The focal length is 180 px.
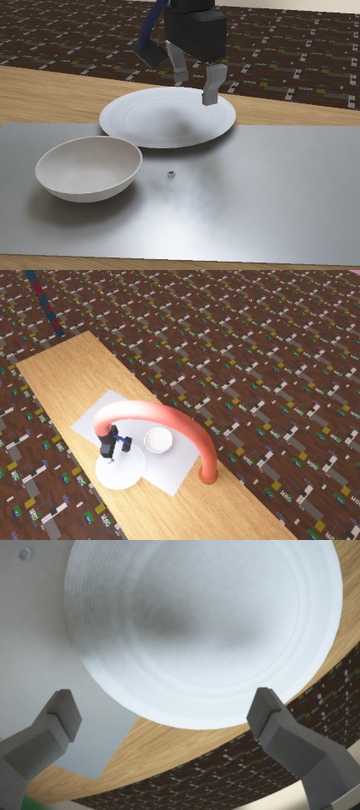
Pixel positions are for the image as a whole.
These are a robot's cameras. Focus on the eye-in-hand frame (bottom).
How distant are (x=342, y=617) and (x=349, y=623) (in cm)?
1.9

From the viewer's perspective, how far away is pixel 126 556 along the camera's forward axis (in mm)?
92

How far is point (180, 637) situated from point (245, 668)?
64mm

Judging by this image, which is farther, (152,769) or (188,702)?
(152,769)

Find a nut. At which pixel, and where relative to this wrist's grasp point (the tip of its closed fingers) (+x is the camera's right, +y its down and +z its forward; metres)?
(22, 554), offset (-0.109, -0.109, -0.008)

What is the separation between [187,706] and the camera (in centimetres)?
16.4

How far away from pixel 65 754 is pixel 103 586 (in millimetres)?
264

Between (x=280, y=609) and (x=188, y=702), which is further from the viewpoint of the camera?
(x=188, y=702)

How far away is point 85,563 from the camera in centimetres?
8.8

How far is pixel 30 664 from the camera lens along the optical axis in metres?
0.137

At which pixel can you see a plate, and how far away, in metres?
(202, 622), 0.127 metres

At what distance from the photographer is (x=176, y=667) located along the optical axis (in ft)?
0.485

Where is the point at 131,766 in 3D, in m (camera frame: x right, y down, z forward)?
(-0.072, 0.142, 0.252)

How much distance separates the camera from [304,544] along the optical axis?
0.087 metres

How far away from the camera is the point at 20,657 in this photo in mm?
132

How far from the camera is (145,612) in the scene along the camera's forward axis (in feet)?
0.393

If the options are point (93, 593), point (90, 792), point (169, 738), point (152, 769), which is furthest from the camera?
point (90, 792)

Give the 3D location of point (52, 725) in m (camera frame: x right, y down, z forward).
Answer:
(-0.052, 0.021, 0.061)

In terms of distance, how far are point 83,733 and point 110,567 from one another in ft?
0.627
